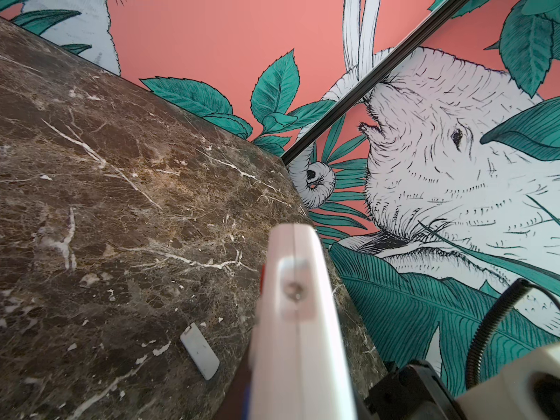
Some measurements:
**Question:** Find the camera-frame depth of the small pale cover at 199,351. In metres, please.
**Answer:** 0.292

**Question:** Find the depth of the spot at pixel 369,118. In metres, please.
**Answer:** 0.788

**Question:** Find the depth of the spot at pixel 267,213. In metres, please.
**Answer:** 0.599

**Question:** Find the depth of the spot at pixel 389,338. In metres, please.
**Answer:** 0.694

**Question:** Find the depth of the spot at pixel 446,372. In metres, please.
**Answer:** 0.608

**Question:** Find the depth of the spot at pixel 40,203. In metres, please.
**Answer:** 0.258

